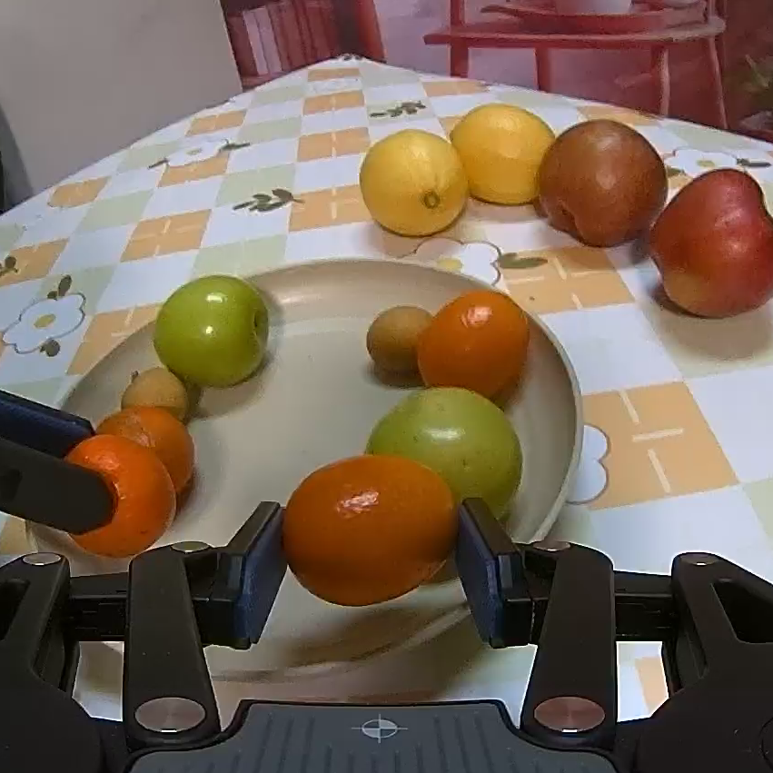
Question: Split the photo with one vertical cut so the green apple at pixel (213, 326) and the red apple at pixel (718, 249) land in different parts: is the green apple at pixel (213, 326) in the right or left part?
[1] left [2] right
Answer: 1

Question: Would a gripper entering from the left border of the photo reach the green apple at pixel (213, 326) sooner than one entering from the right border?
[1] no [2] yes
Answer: 2

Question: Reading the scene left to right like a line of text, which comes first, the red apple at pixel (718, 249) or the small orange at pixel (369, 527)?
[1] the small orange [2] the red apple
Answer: 1

